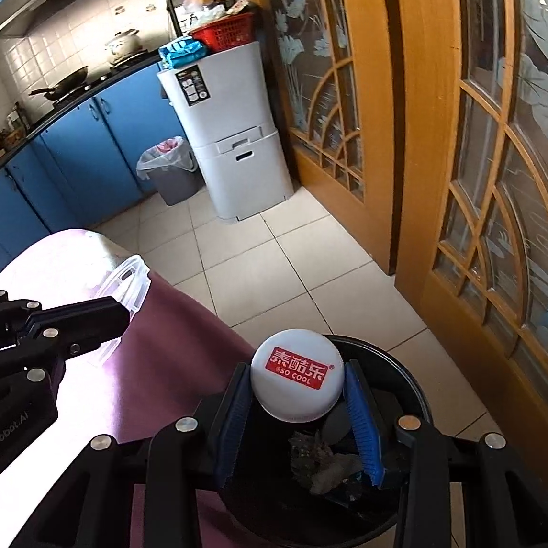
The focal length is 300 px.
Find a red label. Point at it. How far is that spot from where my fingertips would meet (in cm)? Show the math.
Where the fingertips would meet: at (299, 375), depth: about 12.9 cm
Red label: at (293, 367), depth: about 11.6 cm
Ahead = object depth - fingertip depth = 11.6 - 12.9 = -1.3 cm
Right of the fingertips: about -0.3 cm
Down from the fingertips: about -0.7 cm
Total distance = sqrt(ahead^2 + right^2 + down^2) = sqrt((-1.3)^2 + (-0.3)^2 + (-0.7)^2) = 1.5 cm
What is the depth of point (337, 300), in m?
0.89
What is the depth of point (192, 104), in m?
0.79
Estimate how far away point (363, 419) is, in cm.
8.7
